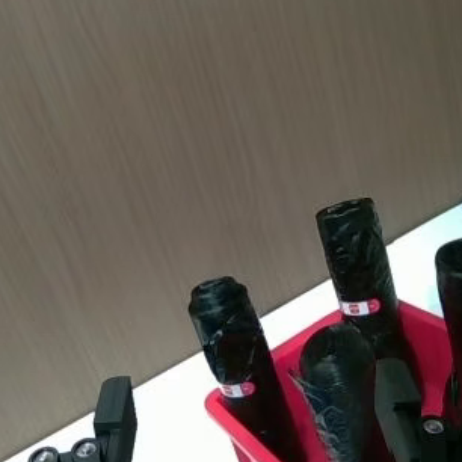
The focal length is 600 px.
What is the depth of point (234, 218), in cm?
61.7
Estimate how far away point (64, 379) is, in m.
0.56
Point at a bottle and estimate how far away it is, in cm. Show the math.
Position in the image: (222, 313)
Opposite edges: (220, 389), (274, 369)
Size in pixels = sqrt((274 - 220)^2 + (389 - 369)^2) = 58 px
True size: about 3.9 cm
Distance = focal length * true size / size in pixels = 600 * 3.9 / 58 = 40.3 cm
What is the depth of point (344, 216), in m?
0.43
